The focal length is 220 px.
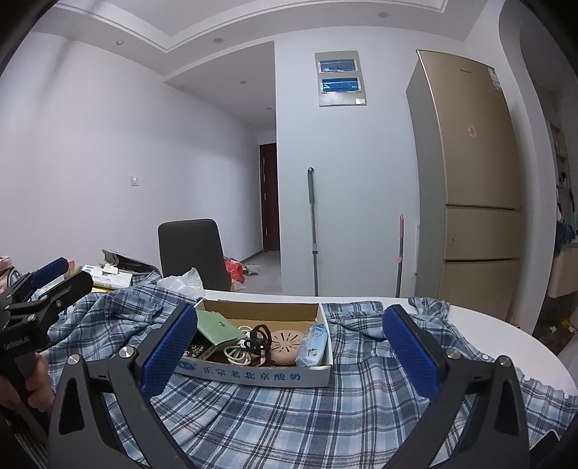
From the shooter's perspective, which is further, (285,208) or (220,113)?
(220,113)

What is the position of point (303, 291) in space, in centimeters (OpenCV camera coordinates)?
(10.7, 36.2, 155.8)

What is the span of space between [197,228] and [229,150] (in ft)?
8.062

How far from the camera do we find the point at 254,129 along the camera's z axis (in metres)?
3.945

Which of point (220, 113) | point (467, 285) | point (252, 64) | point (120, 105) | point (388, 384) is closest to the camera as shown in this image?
point (388, 384)

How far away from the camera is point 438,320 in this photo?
29.0 cm

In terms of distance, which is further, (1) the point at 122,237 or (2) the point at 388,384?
(1) the point at 122,237

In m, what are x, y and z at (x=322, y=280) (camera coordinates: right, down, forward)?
(0.238, 0.274, 1.503)

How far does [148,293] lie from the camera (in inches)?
15.77

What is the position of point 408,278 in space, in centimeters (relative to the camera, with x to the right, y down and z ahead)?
(81.6, 25.6, 133.7)

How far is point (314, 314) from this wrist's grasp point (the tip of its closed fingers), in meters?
0.306

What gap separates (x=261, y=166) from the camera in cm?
424.0

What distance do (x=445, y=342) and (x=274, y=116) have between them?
3906 millimetres

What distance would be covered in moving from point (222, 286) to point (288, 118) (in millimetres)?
1213

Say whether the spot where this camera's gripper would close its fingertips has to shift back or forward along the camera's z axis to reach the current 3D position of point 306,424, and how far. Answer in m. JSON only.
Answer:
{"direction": "forward", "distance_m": 0.050}

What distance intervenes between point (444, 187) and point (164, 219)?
2.301 metres

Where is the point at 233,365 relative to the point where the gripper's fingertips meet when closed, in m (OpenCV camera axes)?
(-0.068, 0.114, 0.104)

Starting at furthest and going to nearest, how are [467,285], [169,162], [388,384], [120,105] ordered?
[169,162]
[120,105]
[467,285]
[388,384]

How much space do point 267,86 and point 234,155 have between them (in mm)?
1314

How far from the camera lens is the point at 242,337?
1.068ft

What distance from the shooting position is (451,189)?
0.767m

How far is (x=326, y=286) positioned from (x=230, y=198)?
2.306 metres

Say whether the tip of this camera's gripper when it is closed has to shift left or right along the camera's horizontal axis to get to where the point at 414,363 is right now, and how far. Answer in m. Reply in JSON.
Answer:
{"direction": "right", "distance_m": 0.052}

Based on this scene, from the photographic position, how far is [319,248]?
148.1cm

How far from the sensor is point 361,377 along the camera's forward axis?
0.818 ft

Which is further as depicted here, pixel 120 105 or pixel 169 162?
pixel 169 162

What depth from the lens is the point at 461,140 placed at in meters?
0.700
